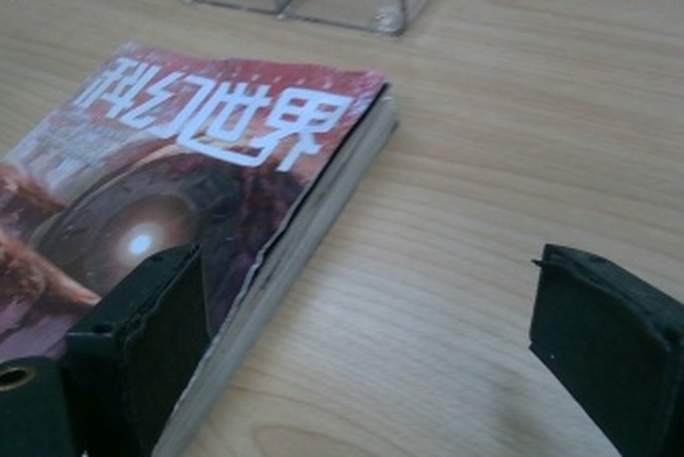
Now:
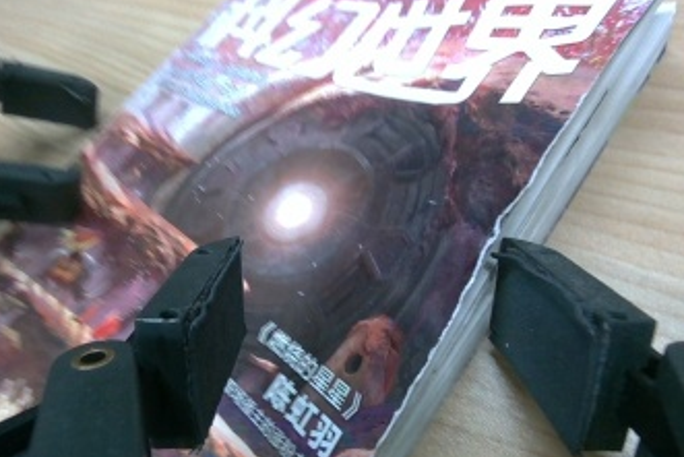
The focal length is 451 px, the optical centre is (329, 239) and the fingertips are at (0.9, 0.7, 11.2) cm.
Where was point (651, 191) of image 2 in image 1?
[377, 222]
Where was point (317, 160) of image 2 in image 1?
[159, 204]
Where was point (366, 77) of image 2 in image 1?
[200, 140]
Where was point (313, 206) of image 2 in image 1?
[153, 240]
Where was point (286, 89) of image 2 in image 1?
[141, 147]
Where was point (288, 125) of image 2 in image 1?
[140, 176]
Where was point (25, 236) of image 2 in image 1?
out of view
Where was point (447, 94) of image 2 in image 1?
[250, 158]
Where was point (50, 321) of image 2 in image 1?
out of view
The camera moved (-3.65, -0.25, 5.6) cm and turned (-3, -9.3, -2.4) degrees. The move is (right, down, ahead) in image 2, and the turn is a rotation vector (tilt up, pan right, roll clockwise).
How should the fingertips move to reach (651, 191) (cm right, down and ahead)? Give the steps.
Match in image 1: (377, 222)
Lens distortion: small
Without the rotation = (377, 222) rotated by (3, 9.3, 2.4) degrees = (455, 201)
Shift in x = 455 - 651 = -196 px
Pixels from centre = 455 - 329 = 126 px
Depth = (focal length * move right - pixels from centre * move ahead) / shift = (451 * (-3.65) - 126 * 5.6) / (-196) = (-1646.15 - 705.6) / (-196) = -2351.75 / (-196) = 12.0 cm
Right of the camera = (x - centre x) * depth / focal length = (651 - 329) * 12.0 / 451 = 8.6 cm
Down from the camera = (y - centre y) * depth / focal length = (191 - 239) * 12.0 / 451 = -1.3 cm
From the fingertips = (right, down, depth) - fingertips = (8.6, -1.3, 12.0) - (0.9, 0.7, 11.2) = (7.7, -2.0, 0.8) cm
Would the fingertips close on that exact spot? no
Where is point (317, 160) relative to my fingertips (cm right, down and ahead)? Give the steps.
Match in image 1: (159, 204)
Lens distortion: small
Without the rotation = (159, 204) rotated by (3, 9.3, 2.4) degrees = (240, 177)
Shift in x = 240 - 317 = -77 px
Pixels from centre = 240 - 329 = -89 px
Depth = (focal length * move right - pixels from centre * move ahead) / shift = (451 * (-3.65) - (-89) * 5.6) / (-77) = (-1646.15 - (-498.4)) / (-77) = -1147.75 / (-77) = 14.9 cm
Right of the camera = (x - centre x) * depth / focal length = (317 - 329) * 14.9 / 451 = -0.4 cm
Down from the camera = (y - centre y) * depth / focal length = (160 - 239) * 14.9 / 451 = -2.6 cm
From the fingertips = (right, down, depth) - fingertips = (-0.4, -2.6, 14.9) - (0.9, 0.7, 11.2) = (-1.3, -3.3, 3.7) cm
Would the fingertips close on that exact spot? no
